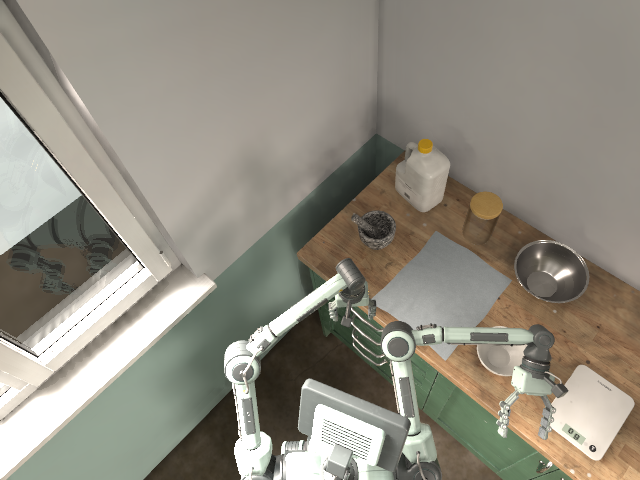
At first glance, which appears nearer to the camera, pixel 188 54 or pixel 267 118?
pixel 188 54

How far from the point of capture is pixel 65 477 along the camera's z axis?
174.9 cm

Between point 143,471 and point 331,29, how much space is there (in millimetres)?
1999

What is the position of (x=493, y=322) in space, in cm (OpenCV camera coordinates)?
(54.9, 26.1, 156.5)

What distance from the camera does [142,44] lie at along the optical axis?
3.329 feet

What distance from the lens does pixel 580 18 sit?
113.3 cm

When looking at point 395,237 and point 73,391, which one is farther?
point 395,237

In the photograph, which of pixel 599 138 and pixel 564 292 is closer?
pixel 599 138

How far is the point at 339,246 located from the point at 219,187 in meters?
0.500

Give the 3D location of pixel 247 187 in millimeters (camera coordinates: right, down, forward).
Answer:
(-231, -167, 1573)

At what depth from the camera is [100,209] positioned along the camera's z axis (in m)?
1.262

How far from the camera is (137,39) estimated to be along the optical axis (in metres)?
1.000

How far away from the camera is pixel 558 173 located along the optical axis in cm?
149.0

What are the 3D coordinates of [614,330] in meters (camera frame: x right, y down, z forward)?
(0.905, 0.278, 1.520)

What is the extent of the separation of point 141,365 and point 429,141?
123.4 centimetres

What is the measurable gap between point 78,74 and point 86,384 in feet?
3.167

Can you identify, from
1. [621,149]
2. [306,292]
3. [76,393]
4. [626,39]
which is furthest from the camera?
[306,292]

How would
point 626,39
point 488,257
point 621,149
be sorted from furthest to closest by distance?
point 488,257
point 621,149
point 626,39

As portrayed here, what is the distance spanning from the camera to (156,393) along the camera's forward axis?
74.61 inches

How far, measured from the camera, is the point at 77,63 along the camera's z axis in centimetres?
93.6

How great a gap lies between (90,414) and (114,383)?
0.129 meters

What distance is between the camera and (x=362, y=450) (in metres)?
1.155

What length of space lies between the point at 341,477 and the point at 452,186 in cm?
111.4
